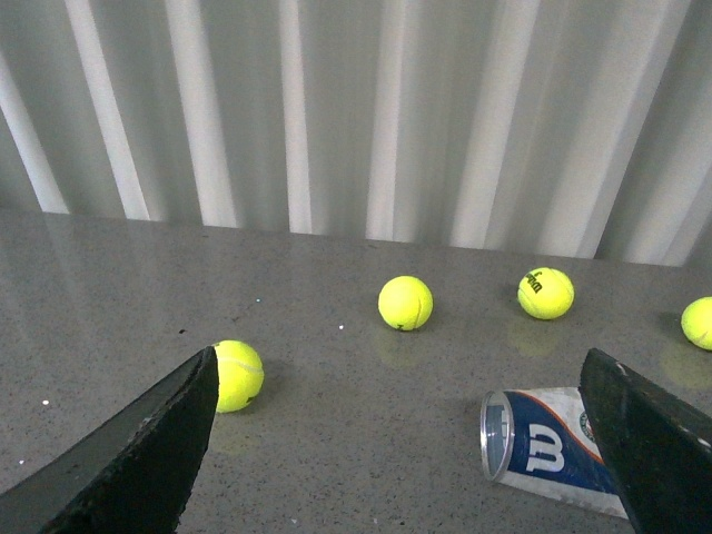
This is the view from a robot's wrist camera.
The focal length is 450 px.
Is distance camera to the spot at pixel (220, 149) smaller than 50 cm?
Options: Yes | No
No
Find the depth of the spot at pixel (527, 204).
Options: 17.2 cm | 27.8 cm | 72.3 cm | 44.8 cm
72.3 cm
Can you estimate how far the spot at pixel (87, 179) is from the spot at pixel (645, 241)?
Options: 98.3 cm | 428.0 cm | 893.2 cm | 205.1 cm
98.3 cm
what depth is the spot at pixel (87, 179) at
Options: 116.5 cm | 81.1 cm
81.1 cm
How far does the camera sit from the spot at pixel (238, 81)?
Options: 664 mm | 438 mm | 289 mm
664 mm
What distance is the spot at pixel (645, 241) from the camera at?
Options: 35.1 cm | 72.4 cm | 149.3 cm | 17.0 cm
72.4 cm
